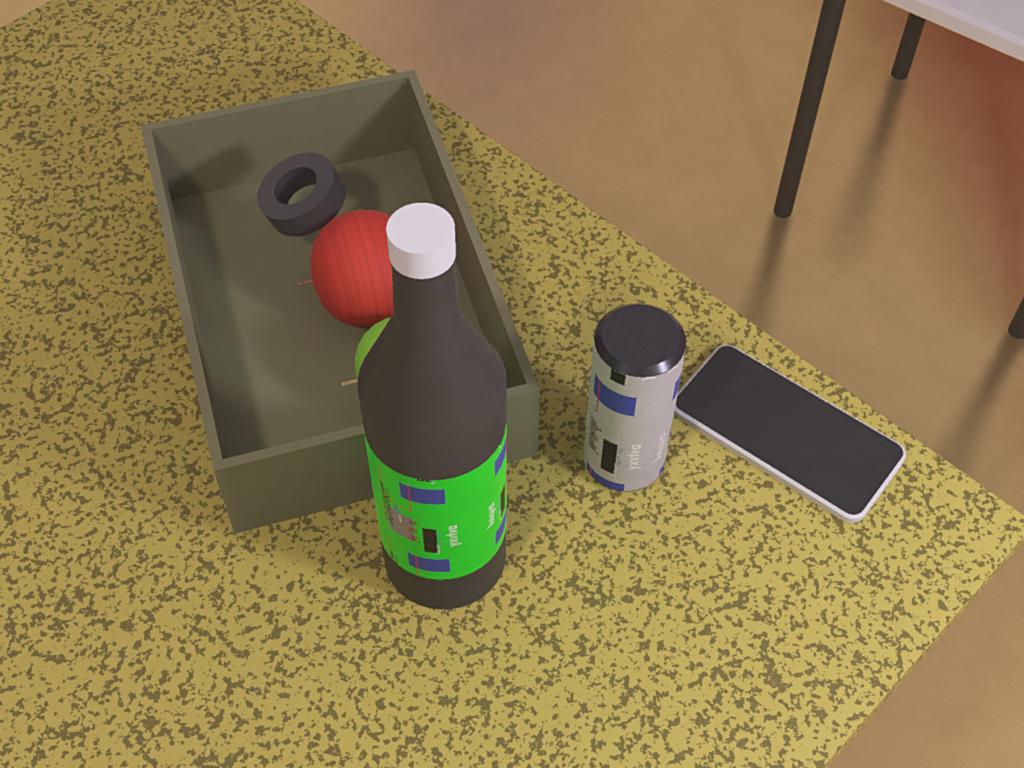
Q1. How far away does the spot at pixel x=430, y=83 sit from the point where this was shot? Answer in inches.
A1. I'd say 85.8 inches.

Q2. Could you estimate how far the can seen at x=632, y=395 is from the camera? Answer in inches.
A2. 30.4 inches, roughly.

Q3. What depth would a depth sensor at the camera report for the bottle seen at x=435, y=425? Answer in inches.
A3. Close to 25.9 inches.

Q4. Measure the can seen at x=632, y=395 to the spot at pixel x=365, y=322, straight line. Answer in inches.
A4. I'd say 8.5 inches.

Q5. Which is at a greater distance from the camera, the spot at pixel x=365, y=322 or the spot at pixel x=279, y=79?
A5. The spot at pixel x=279, y=79 sits farther back.

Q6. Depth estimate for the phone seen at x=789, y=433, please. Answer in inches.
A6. Looks like 34.6 inches.

